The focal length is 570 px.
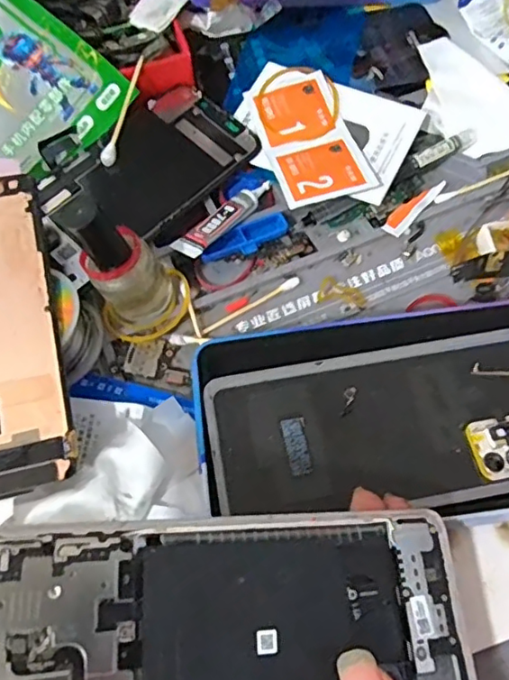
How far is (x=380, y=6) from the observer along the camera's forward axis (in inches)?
15.03

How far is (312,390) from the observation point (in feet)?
0.844

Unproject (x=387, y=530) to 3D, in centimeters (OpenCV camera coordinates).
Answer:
(4.8, 6.8, 20.2)

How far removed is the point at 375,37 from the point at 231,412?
26.9 centimetres

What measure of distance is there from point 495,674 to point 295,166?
0.843 feet

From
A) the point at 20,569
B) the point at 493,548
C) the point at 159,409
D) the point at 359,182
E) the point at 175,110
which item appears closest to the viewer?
the point at 20,569

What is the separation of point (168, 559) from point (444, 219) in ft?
0.792

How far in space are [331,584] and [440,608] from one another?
4.2 centimetres

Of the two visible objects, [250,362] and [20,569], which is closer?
[20,569]

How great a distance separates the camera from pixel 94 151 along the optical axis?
0.328 metres

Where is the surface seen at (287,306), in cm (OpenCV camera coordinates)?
(1.8, -1.8, 30.1)

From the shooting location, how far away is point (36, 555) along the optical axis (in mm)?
164

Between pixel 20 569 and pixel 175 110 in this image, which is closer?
pixel 20 569

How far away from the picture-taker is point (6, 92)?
31.6cm

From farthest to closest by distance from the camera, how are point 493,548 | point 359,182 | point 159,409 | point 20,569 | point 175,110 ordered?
point 175,110, point 359,182, point 159,409, point 493,548, point 20,569

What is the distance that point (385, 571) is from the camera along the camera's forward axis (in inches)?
7.66

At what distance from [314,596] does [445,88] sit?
0.301 m

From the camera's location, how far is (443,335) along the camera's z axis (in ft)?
0.886

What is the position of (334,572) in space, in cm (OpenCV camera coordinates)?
(2.7, 7.7, 18.8)

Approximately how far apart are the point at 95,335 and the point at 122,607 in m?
0.155

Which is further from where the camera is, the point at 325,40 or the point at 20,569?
the point at 325,40

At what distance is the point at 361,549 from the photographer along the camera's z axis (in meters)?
0.195

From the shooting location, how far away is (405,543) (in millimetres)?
202
